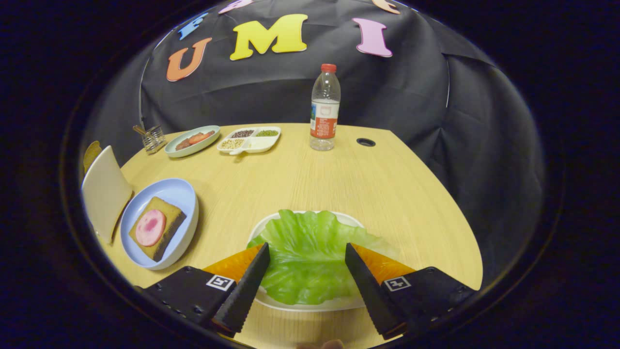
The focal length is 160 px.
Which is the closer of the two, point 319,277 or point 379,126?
point 319,277

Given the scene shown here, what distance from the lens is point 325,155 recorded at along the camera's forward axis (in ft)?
1.17

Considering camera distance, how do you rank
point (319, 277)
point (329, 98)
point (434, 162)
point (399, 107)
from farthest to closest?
point (434, 162) > point (399, 107) > point (329, 98) > point (319, 277)

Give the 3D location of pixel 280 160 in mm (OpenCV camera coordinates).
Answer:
(-74, -44, 332)

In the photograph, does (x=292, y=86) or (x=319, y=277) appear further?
(x=292, y=86)

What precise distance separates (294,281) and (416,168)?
368 mm

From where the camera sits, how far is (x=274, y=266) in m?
0.12

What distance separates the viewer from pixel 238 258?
9.9cm

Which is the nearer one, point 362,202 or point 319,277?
point 319,277

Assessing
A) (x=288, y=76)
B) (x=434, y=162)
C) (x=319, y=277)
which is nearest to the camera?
(x=319, y=277)

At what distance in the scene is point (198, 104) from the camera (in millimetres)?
544

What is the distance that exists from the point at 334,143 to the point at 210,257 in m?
0.38

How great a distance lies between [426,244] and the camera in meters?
0.15

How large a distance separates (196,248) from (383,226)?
0.25 m

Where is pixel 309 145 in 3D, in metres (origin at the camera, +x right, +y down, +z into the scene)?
(-0.014, -0.096, 0.401)

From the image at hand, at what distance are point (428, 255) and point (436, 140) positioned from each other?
2.554 ft

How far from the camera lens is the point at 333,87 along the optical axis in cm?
27.2

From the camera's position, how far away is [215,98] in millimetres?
543

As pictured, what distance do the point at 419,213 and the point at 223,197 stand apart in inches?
12.59

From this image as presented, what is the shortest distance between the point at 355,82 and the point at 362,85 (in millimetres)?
33

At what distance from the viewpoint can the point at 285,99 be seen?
1.931 ft

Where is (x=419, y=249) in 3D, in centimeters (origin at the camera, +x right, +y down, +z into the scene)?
(13.6, 10.7, 14.5)

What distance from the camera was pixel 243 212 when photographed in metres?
0.20
